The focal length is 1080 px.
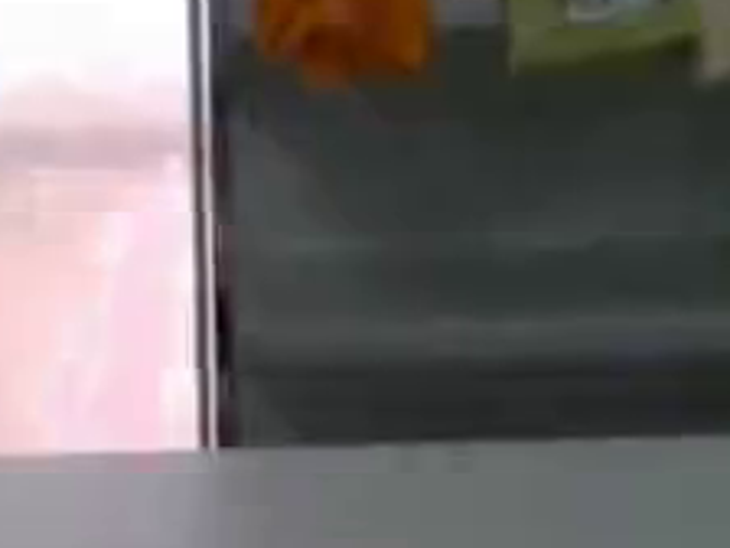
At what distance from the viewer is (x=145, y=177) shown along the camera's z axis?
5.820 feet

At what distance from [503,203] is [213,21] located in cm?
68.9

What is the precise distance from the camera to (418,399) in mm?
1647

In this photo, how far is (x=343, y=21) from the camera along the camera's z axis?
1174 millimetres

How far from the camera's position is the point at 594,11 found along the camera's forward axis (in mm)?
1233

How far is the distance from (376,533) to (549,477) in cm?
13.8

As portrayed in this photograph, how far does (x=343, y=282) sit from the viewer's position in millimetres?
1476

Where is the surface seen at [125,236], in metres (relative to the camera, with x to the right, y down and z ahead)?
(-0.403, -0.065, 1.792)

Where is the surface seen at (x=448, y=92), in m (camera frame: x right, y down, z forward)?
(0.107, -0.252, 1.608)

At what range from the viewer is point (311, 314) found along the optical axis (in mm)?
1335

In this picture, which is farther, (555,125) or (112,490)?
(555,125)

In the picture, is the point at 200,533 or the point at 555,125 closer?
the point at 200,533

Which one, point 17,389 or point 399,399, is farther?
point 17,389

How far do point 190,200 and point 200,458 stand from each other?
1.125 meters

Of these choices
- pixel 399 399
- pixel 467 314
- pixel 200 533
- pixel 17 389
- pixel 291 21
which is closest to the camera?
pixel 200 533

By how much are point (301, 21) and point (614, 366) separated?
2.535 feet

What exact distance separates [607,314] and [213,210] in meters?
0.508

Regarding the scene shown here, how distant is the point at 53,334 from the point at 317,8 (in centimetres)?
88.5

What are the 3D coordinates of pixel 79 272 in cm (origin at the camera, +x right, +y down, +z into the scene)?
(-48.4, -0.5, 179.4)

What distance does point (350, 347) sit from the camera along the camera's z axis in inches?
49.18

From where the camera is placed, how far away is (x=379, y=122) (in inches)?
62.99

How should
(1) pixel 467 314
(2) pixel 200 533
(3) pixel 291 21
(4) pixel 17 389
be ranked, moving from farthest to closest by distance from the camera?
1. (4) pixel 17 389
2. (1) pixel 467 314
3. (3) pixel 291 21
4. (2) pixel 200 533

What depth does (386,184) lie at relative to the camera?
1620mm
